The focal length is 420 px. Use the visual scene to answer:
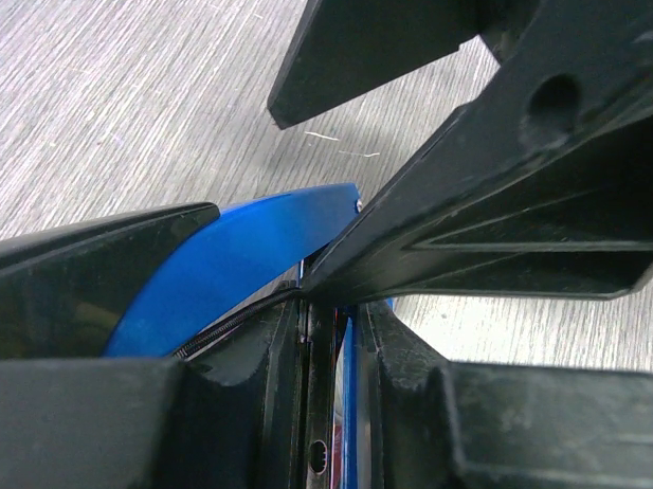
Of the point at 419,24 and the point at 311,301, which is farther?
the point at 419,24

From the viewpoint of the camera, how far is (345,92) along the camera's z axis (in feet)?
0.496

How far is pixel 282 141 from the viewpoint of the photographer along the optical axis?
0.670ft

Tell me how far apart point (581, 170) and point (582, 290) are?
0.033 m

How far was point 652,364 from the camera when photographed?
7.27 inches

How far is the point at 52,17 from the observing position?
215mm

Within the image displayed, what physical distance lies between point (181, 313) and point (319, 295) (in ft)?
0.146

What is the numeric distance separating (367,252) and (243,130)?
0.137 metres

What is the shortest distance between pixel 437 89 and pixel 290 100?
0.361 feet

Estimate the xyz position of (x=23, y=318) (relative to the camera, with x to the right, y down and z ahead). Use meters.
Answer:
(-0.036, 0.009, 0.049)

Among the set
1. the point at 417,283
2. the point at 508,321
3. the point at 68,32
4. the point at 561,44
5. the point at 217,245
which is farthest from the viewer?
the point at 68,32

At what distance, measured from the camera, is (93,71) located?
20.7 centimetres

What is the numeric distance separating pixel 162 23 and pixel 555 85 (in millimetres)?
226

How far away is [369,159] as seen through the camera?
0.206 meters

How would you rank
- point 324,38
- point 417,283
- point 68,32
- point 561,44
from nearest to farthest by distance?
point 561,44, point 417,283, point 324,38, point 68,32

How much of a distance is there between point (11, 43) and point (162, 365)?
251 mm

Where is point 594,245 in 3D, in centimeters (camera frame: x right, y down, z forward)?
(5.4, 0.0, 8.2)

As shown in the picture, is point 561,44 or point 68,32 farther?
point 68,32

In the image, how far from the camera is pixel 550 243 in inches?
3.33

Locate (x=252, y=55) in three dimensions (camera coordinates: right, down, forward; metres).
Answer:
(-0.039, -0.100, 0.220)

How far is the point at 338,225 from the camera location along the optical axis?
13.5cm

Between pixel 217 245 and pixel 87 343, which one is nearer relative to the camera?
pixel 87 343

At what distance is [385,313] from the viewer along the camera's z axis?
0.368 feet
